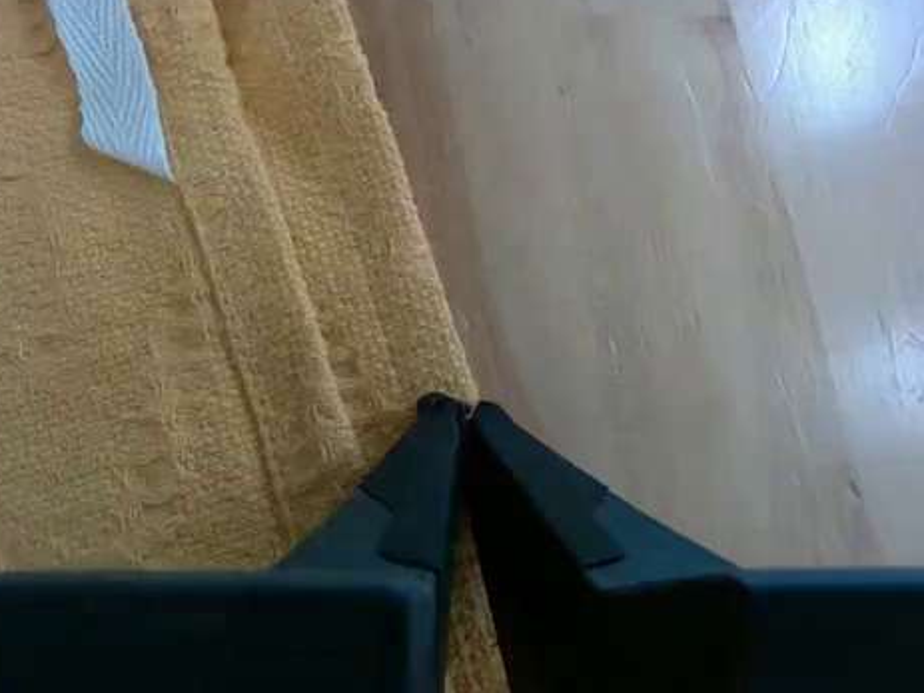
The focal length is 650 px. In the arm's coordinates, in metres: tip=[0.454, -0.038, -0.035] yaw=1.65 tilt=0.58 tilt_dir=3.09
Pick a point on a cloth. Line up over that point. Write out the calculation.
Cloth: pixel (112, 356)
Where the gripper would land: (480, 445)
Gap right in the image ~ -0.061 m
Gap up in the image ~ 0.014 m
Image right, in the arm's axes = (cos(yaw), sin(yaw)) = (cos(1.65), sin(1.65)) = (-0.079, 0.997)
Image up, in the arm's axes = (-sin(yaw), cos(yaw)) = (-0.997, -0.079)
Move = gap right * image right + gap up * image up = -0.061 * (-0.079, 0.997) + 0.014 * (-0.997, -0.079) = (-0.009, -0.062) m
New position = tip + move = (0.454, -0.038) + (-0.009, -0.062) = (0.445, -0.100) m
Distance to move = sqrt((-0.009)**2 + (-0.062)**2) = 0.063 m
Lined up to begin with (within 0.02 m)? 0.063 >= 0.02, so no
